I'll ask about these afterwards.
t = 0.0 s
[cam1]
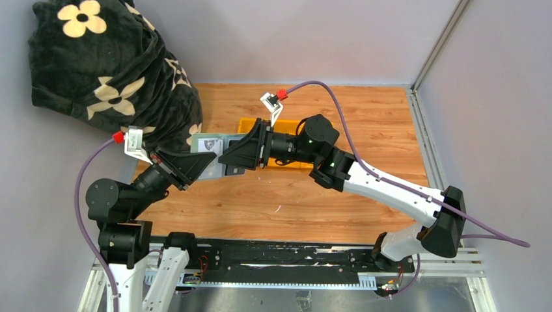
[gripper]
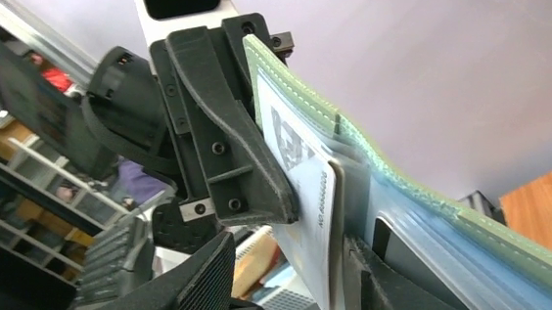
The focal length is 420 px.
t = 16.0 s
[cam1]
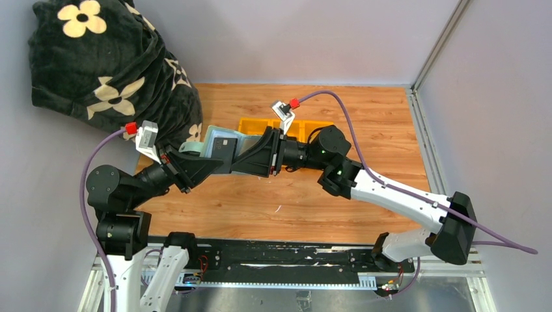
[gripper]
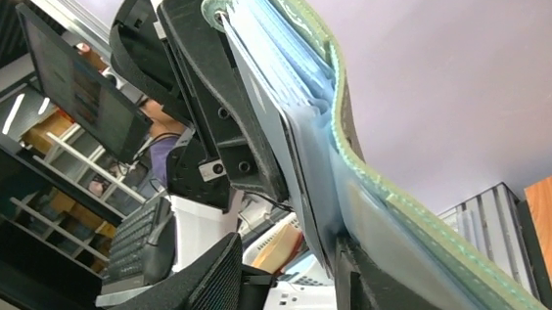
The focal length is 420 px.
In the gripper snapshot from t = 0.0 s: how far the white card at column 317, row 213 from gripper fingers 1.6 centimeters
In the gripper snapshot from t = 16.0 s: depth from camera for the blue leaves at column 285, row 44 11.6 centimeters
